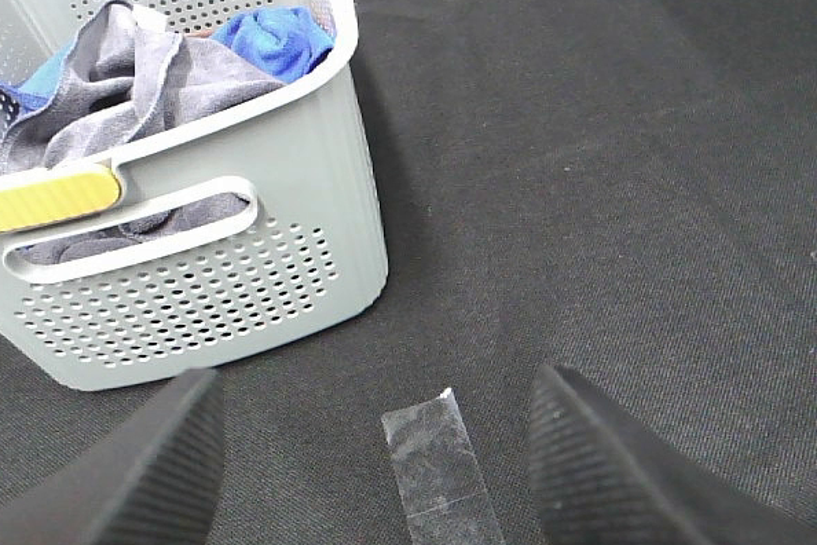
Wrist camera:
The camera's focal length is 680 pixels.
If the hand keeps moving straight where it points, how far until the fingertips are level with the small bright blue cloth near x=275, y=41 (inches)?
Approx. 16.9in.

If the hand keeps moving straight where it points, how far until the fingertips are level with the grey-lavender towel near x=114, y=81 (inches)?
Approx. 14.7in.

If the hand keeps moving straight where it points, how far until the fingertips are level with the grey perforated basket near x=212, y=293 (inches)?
Approx. 9.8in.

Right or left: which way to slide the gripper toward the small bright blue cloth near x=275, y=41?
Left.

